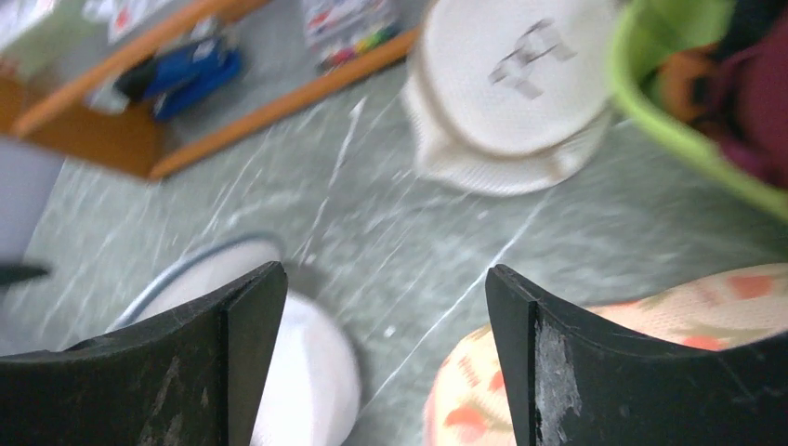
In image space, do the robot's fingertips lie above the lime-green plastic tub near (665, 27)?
no
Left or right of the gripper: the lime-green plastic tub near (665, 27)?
right
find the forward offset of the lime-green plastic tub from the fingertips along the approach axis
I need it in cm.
19.7 cm
